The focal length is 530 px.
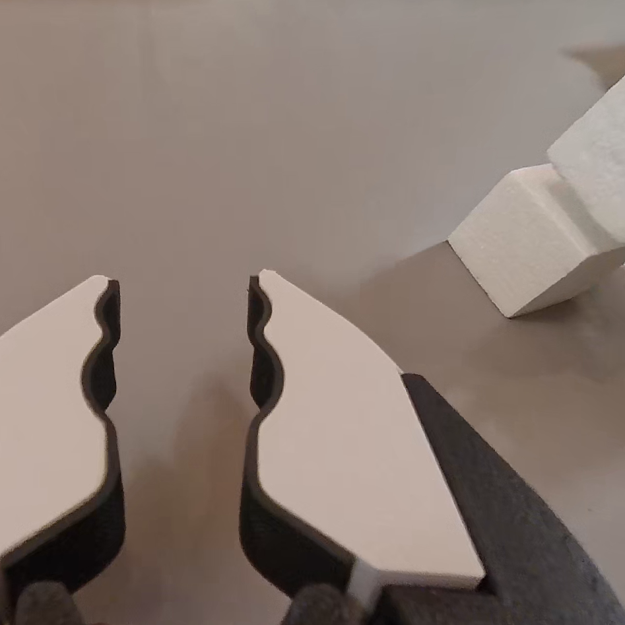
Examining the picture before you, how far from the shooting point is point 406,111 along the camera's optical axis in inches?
13.62

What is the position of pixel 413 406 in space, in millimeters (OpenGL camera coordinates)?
(15, -15, -92)

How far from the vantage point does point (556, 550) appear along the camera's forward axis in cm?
7.4

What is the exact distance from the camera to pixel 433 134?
34.3 centimetres

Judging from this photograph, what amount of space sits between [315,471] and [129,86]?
25.4 cm

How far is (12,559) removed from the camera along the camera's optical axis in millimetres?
57

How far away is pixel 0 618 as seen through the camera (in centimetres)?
5.8

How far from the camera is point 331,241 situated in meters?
0.261

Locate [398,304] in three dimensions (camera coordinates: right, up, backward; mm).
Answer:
(34, 4, -255)

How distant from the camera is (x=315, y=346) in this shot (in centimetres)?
10.2

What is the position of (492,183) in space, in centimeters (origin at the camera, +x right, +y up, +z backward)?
(9.5, 7.4, -33.5)

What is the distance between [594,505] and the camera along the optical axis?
23.6 centimetres

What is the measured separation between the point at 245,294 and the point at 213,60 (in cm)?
16.4

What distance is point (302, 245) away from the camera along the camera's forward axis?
25.2cm
